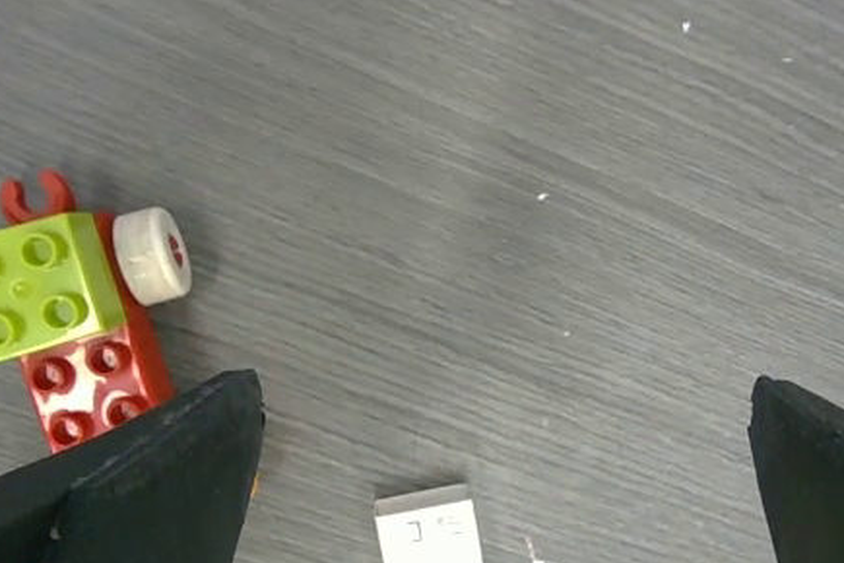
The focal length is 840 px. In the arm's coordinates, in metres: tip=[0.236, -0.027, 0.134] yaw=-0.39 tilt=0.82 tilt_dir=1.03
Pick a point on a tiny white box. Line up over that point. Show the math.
Tiny white box: at (423, 519)
Where the gripper would land: (445, 327)
Error right in the picture ≈ -0.008 m
Error up in the picture ≈ -0.059 m
Picture right, in the arm's axes = (cos(yaw), sin(yaw)) = (cos(-0.39), sin(-0.39)) = (0.925, -0.380)
Picture up, in the arm's axes = (-sin(yaw), cos(yaw)) = (0.380, 0.925)
Move = error right × picture right + error up × picture up = -0.008 × (0.925, -0.380) + (-0.059) × (0.380, 0.925) = (-0.030, -0.052) m
New position = tip + move = (0.236, -0.027) + (-0.030, -0.052) = (0.206, -0.079) m
Distance to move = √((-0.030)² + (-0.052)²) = 0.060 m
Lined up before the move (within 0.02 m)? 0.060 ≥ 0.02, so no
